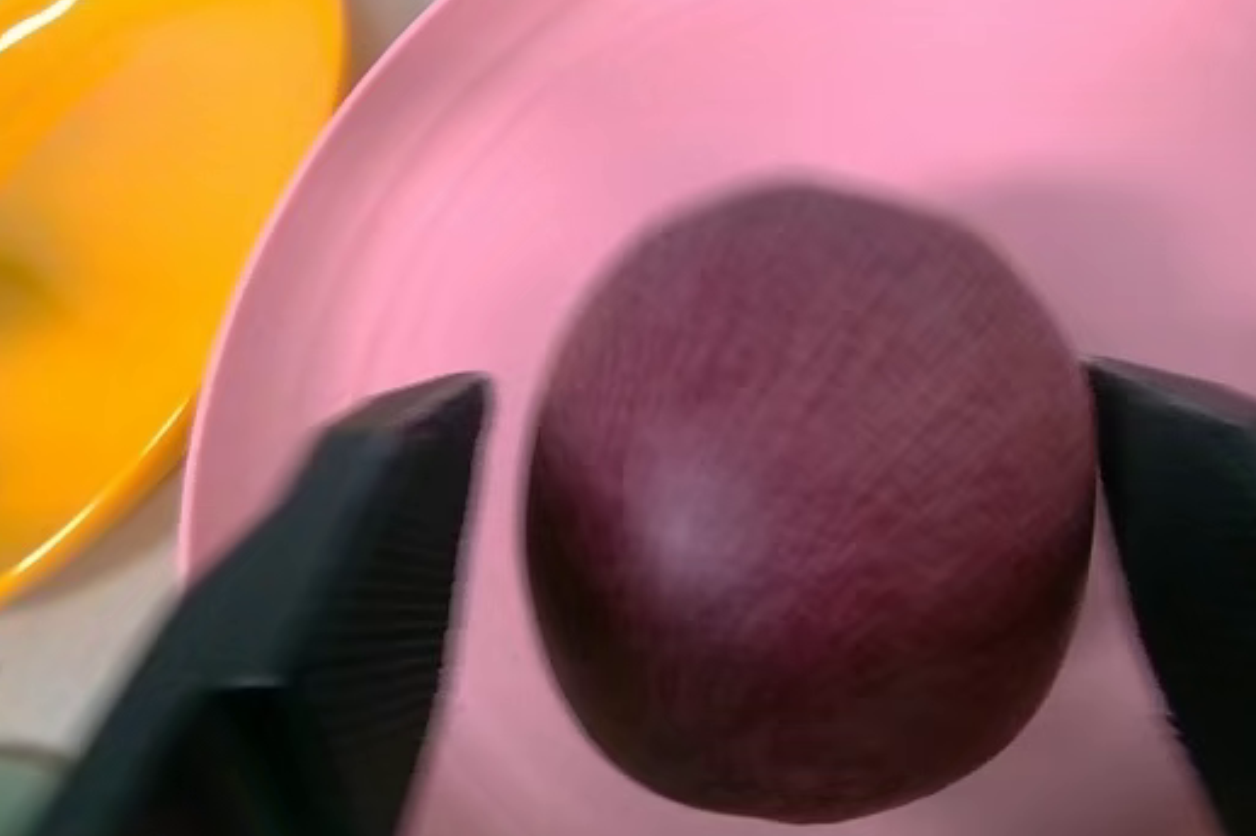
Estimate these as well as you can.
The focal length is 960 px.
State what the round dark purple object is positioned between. Two black gripper fingers
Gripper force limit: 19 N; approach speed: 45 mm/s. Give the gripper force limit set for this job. 19 N
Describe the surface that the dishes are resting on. The dishes are on a pale, greyish surface.
Can I get the width of the fruit @ (808, 534) in cm? The fruit @ (808, 534) is approximately 4.9 cm in width.
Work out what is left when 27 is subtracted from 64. Subtracting 27 from 64 leaves 37.
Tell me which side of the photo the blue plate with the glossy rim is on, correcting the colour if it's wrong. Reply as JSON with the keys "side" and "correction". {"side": "left", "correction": "The plate with the glossy rim is yellow-orange, not blue."}
Give me the depth of the fruit @ (808, 534). (Unit: cm) Relative to the camera, the fruit @ (808, 534) sits at a depth of 7.3 cm.
